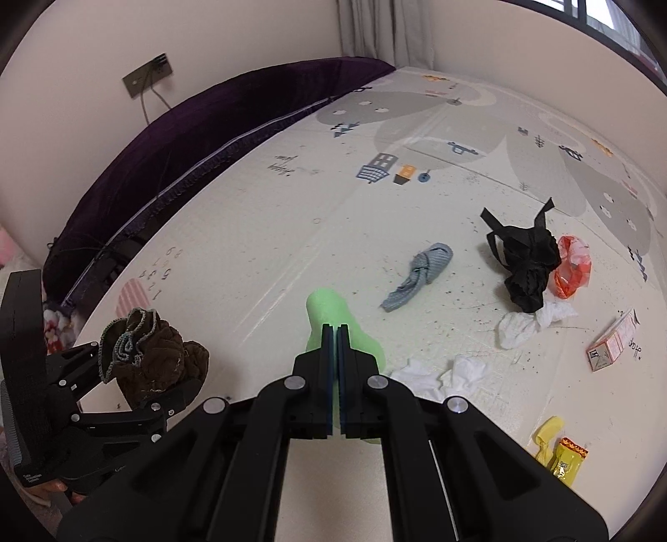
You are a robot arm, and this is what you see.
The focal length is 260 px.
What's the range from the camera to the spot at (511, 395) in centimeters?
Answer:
I'd say 22.3 centimetres.
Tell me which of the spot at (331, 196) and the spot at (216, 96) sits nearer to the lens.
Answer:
Going with the spot at (331, 196).
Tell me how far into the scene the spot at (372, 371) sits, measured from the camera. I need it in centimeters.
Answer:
Estimated at 8.8 centimetres.
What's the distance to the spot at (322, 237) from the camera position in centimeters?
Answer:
Around 39.3 centimetres.
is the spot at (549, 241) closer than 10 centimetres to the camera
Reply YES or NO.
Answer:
NO
